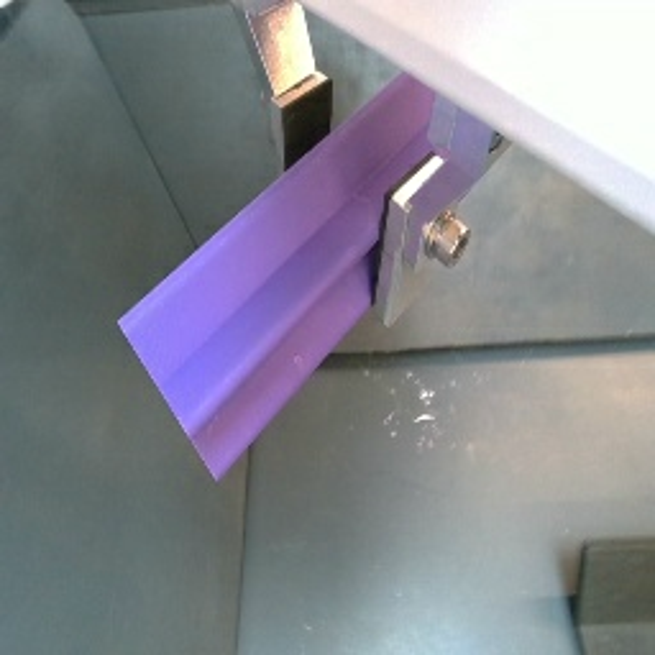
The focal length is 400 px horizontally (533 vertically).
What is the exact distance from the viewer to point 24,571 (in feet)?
0.567

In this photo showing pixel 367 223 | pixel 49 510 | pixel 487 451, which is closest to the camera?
pixel 367 223

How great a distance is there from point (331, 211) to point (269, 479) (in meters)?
0.192

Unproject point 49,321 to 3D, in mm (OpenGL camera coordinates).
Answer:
(-142, 4, -209)

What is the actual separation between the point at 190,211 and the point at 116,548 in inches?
7.14

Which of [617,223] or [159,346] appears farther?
[617,223]

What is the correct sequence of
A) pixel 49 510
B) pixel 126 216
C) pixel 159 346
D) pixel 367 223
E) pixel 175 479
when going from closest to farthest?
pixel 159 346 < pixel 367 223 < pixel 49 510 < pixel 175 479 < pixel 126 216

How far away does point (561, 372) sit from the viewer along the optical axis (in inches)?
12.38

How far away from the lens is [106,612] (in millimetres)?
191

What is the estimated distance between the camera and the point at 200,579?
231 mm

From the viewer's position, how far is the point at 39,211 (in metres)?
0.222

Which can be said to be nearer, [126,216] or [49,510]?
[49,510]

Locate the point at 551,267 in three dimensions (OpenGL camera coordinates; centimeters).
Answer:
(17.9, 3.7, -30.8)

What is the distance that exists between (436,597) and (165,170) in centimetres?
29.1

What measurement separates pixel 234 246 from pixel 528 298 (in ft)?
0.887

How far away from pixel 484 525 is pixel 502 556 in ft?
0.056

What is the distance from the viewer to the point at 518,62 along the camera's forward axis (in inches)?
2.43

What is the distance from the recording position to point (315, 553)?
0.863 feet

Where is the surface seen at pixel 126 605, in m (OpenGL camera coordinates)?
(-0.097, -0.103, -0.198)

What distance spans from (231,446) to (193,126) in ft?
0.743

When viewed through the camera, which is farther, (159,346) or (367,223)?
(367,223)

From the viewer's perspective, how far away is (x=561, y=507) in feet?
0.888

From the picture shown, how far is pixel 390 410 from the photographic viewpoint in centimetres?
30.5
